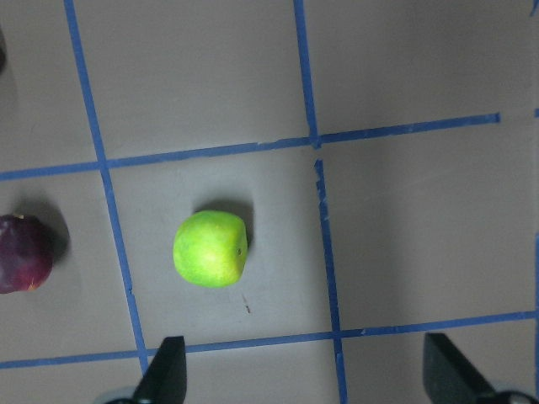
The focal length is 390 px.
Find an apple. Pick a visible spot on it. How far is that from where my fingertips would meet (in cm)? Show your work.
Where the fingertips would meet: pixel (302, 343), depth ≈ 16.0 cm
Apple: pixel (210, 240), depth ≈ 38.2 cm
Ahead = object depth − fingertip depth = 38.2 − 16.0 = 22.2 cm
Right of the fingertips ≈ -7.2 cm
Down from the fingertips ≈ -2.1 cm
Distance = √(ahead² + right² + down²) = √(22.2² + (-7.2)² + (-2.1)²) = 23.4 cm
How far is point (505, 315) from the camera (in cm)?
46.4
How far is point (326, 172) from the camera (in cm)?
43.6
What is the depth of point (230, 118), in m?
0.426
